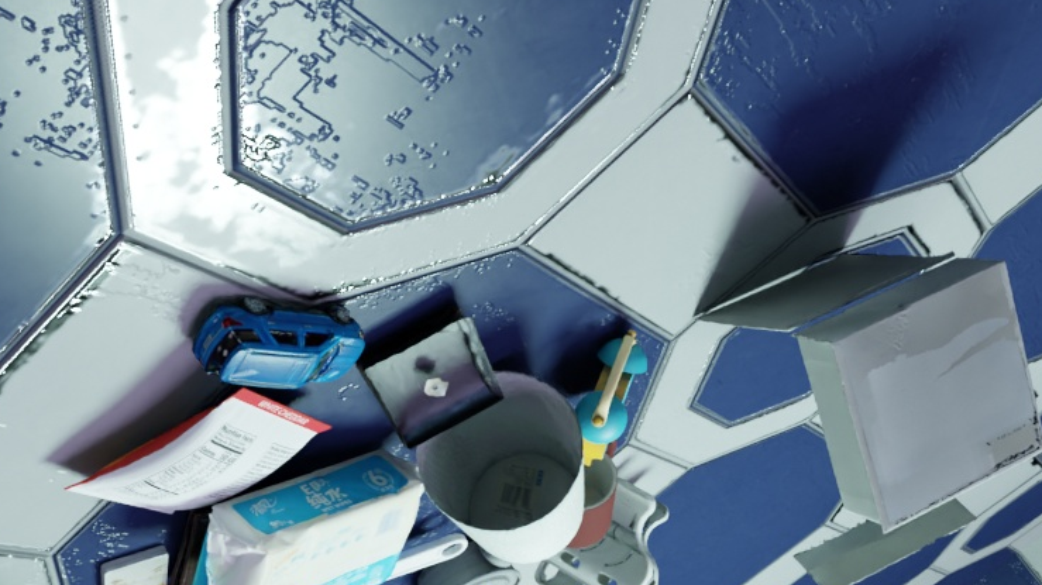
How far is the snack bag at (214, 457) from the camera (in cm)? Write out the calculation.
Endpoints: (68, 490), (328, 425)
True span ~ 18.6 cm
Span in the image = sqrt((328 - 68)**2 + (490 - 425)**2) = 268 px
Focal length ~ 1290 px
Distance from the camera = focal length * true span / span in the image = 1290 * 18.6 / 268 = 89.5 cm
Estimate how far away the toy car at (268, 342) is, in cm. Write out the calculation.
Endpoints: (194, 336), (361, 354)
True span ~ 11.0 cm
Span in the image = sqrt((361 - 194)**2 + (354 - 336)**2) = 168 px
Distance from the camera = focal length * true span / span in the image = 1290 * 11.0 / 168 = 84.5 cm
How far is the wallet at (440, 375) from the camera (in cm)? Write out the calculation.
Endpoints: (384, 410), (487, 355)
True span ~ 8.7 cm
Span in the image = sqrt((487 - 384)**2 + (410 - 355)**2) = 117 px
Distance from the camera = focal length * true span / span in the image = 1290 * 8.7 / 117 = 95.9 cm
